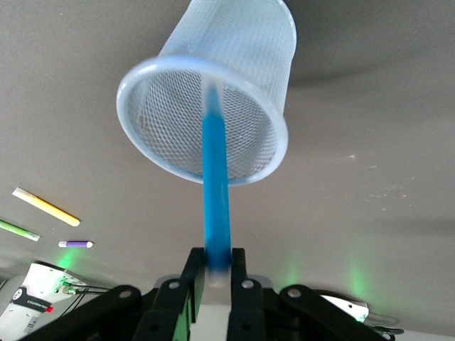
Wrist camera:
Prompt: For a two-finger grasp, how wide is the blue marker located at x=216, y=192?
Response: 1.1 centimeters

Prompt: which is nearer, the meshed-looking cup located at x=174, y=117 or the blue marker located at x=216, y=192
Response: the blue marker

